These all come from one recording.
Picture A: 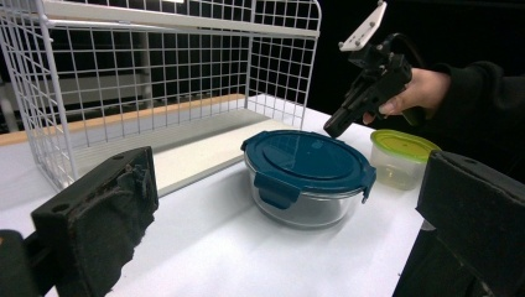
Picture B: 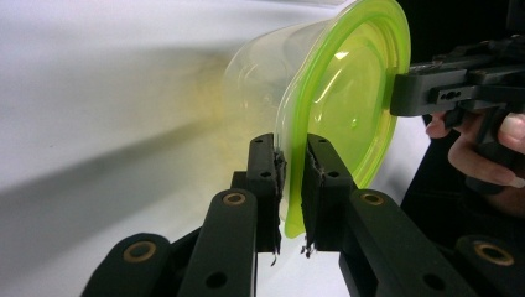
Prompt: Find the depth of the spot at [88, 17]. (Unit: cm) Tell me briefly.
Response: Estimated at 12.5 centimetres.

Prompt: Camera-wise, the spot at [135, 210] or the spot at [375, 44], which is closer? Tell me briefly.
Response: The closer one is the spot at [135, 210].

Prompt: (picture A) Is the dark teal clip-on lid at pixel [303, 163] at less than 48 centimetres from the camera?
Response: Yes.

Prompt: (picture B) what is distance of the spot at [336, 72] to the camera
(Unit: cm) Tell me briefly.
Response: Roughly 13.3 centimetres.

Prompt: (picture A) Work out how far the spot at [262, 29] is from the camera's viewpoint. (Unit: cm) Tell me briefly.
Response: It's about 35.6 centimetres away.

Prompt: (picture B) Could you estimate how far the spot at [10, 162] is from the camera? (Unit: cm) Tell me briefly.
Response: Depth: 9.4 centimetres.

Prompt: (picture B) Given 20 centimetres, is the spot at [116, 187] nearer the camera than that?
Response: Yes.

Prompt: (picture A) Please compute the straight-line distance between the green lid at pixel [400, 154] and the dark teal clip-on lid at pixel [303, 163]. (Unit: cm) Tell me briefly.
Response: I get 16.6 centimetres.

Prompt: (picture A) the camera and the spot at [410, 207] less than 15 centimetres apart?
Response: No.

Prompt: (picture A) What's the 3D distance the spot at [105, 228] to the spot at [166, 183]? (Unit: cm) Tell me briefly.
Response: Straight line: 27.1 centimetres.

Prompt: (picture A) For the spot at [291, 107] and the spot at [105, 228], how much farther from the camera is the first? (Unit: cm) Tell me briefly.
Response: My estimate is 66.3 centimetres.

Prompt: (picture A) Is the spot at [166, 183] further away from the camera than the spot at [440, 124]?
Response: No.

